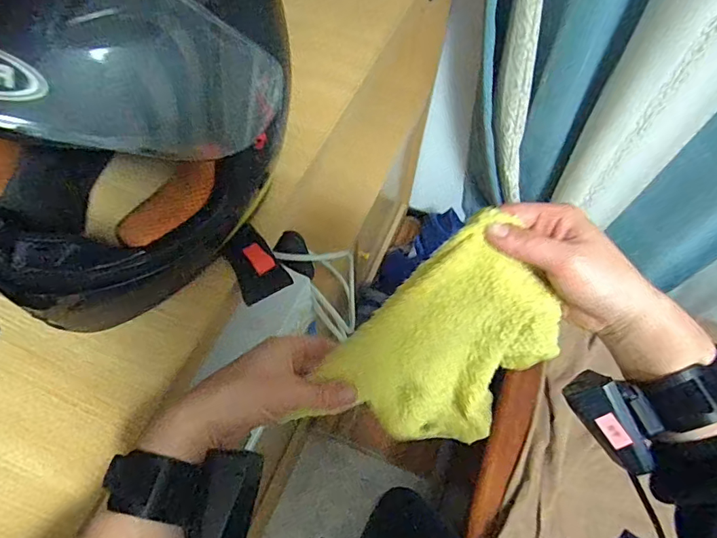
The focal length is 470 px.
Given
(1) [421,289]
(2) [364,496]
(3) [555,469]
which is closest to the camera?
(1) [421,289]

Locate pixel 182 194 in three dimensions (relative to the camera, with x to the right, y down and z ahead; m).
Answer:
(-0.137, -0.058, 0.364)

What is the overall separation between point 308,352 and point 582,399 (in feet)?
0.671

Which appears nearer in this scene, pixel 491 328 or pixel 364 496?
pixel 491 328

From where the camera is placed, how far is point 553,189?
44.97 inches

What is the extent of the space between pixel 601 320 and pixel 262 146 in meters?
0.285

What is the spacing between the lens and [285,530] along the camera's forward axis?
3.922ft

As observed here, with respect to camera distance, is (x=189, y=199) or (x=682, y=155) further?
(x=682, y=155)

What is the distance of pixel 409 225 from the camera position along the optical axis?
1624 mm

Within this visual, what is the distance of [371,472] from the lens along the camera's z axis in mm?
1302

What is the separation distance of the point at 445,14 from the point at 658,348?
92.6cm

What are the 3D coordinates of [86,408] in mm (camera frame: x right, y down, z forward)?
(-224, 115, 384)

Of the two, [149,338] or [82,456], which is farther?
[149,338]

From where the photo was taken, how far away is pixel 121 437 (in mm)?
375

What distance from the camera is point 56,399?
15.22 inches

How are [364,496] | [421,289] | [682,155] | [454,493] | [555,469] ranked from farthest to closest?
[364,496], [454,493], [682,155], [555,469], [421,289]

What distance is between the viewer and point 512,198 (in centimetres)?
120.4

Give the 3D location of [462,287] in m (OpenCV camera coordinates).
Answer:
(0.072, 0.012, 0.322)

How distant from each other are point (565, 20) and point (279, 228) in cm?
71.0

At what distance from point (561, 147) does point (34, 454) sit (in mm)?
1077

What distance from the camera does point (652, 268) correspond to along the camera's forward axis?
138.8cm

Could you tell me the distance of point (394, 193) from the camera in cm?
149.9

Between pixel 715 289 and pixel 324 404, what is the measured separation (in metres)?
1.381
